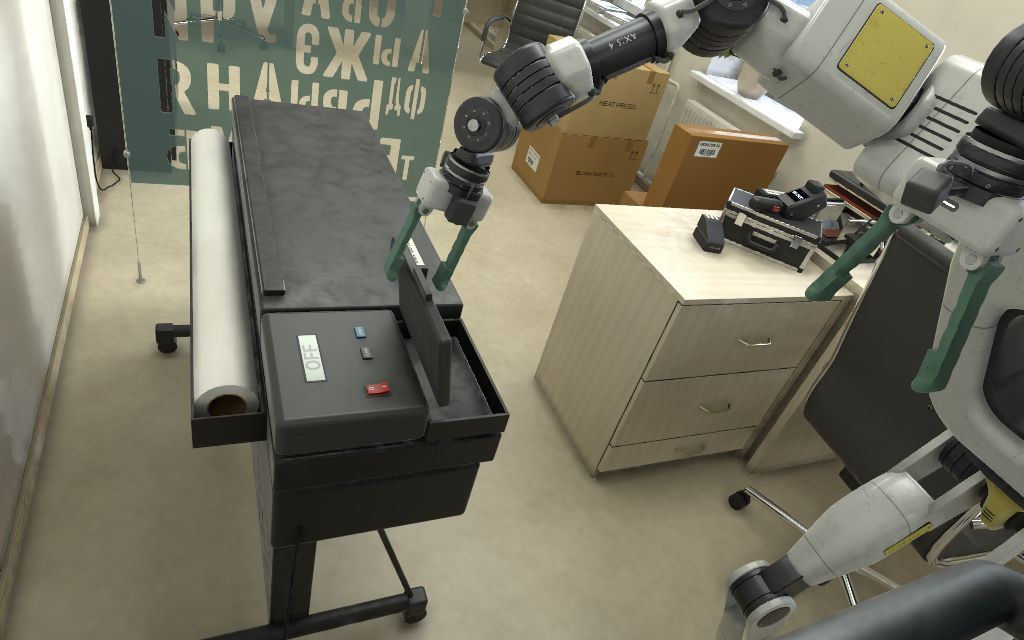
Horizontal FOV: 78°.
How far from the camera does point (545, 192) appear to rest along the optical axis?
3541mm

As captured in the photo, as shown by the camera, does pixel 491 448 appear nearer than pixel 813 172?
Yes

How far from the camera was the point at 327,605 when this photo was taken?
1472 millimetres

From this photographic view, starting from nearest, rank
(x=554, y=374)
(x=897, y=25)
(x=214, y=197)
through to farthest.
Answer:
(x=897, y=25) < (x=214, y=197) < (x=554, y=374)

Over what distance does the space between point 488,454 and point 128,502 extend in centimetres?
108.4

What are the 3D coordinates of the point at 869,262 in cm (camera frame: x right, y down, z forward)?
(113.0, -18.2, 199.0)

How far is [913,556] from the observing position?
2.070m

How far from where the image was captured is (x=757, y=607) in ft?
3.708

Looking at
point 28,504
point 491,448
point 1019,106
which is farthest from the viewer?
point 28,504

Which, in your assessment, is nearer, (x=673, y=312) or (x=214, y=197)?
(x=214, y=197)

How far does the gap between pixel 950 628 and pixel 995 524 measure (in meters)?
0.805

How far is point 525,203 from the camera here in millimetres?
3530

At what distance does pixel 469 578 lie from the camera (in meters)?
1.616

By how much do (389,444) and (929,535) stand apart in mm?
1182

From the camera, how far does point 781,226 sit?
1.837m

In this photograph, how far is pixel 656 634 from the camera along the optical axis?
161.9cm

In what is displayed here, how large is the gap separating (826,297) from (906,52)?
39.4 cm

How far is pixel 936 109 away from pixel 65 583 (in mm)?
1824

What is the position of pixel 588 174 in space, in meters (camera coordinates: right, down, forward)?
(0.435, -0.827, 3.578)

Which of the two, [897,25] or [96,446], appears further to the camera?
[96,446]

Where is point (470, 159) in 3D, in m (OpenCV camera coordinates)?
(-0.055, -0.214, 0.840)

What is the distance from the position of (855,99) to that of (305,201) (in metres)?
0.978

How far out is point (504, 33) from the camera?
5.633 metres
